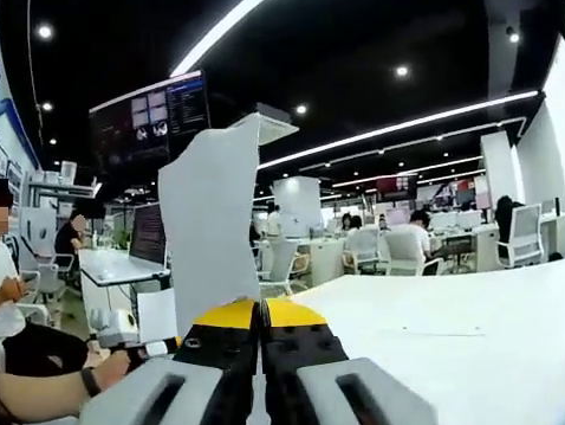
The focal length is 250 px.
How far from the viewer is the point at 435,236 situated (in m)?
2.80

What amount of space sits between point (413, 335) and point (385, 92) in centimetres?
352.9

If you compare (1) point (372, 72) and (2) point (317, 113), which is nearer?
(1) point (372, 72)

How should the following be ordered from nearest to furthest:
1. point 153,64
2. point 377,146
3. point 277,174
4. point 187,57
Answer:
point 187,57
point 153,64
point 377,146
point 277,174

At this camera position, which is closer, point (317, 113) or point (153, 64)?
point (153, 64)

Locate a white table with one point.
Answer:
(495, 356)

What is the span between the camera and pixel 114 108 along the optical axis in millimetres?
794

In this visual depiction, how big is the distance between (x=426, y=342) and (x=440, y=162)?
20.177ft

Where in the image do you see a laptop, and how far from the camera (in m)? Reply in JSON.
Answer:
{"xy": [147, 239], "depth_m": 0.853}

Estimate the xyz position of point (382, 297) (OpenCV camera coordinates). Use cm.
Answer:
(36.6, 31.5, 82.2)

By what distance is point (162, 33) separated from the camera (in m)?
1.80

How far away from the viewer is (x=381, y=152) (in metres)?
5.19

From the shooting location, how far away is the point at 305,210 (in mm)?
5565

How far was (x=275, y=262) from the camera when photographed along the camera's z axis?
2463mm

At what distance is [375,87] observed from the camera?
9.863 ft

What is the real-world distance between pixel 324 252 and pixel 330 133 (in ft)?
7.21

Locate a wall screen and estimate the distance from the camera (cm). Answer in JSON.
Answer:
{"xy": [150, 120], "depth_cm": 79.7}

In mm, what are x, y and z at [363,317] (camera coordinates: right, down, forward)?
(239, 310, 657)

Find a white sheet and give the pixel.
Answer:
[209, 218]

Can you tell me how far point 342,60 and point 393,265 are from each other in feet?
7.83

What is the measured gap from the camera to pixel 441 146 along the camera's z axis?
492.8cm
